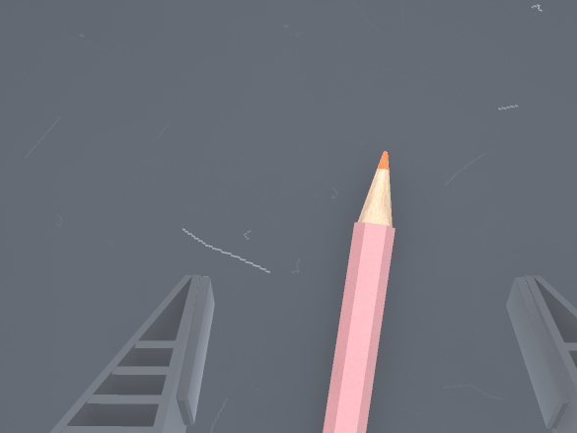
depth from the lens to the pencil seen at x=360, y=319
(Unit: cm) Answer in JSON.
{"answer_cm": 13.4}
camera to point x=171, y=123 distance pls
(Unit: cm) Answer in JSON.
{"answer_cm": 15.3}
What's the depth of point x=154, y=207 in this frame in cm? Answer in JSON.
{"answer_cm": 15.1}
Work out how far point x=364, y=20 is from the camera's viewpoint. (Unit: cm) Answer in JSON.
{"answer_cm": 15.1}
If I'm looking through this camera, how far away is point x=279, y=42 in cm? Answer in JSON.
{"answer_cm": 15.3}
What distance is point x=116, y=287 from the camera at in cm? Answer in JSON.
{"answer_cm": 14.9}
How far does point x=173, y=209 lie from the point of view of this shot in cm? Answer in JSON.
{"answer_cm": 15.0}
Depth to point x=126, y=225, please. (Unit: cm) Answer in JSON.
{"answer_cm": 15.1}
